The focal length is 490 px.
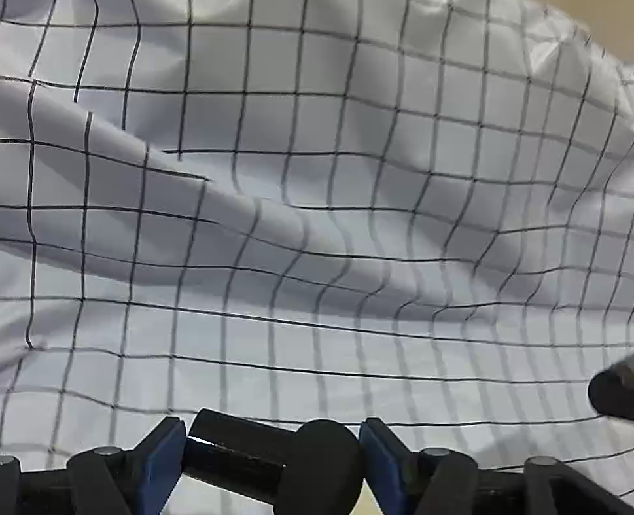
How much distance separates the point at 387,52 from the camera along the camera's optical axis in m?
0.27

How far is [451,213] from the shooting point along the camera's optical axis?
33.4 centimetres

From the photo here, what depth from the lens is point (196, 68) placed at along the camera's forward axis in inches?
9.35

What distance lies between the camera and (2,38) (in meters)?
0.23

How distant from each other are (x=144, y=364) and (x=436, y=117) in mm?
240

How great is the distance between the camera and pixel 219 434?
0.13 meters

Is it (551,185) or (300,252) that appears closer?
(300,252)

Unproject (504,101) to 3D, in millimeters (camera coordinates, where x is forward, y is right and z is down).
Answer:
(308, 129, -110)

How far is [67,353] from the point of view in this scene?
0.863ft

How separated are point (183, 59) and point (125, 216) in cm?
9.4

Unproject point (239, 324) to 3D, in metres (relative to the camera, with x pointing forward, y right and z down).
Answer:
(0.322, -0.052, 0.045)

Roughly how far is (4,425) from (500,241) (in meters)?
0.36

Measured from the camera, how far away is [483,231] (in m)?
0.35

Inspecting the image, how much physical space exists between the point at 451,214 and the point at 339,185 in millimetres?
84

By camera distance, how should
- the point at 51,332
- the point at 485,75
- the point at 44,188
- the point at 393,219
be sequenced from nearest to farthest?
the point at 44,188 < the point at 51,332 < the point at 485,75 < the point at 393,219

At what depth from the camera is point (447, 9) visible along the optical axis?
0.28 meters

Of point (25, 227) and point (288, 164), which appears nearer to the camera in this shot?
point (25, 227)

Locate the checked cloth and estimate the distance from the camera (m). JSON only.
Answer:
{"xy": [271, 182], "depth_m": 0.296}
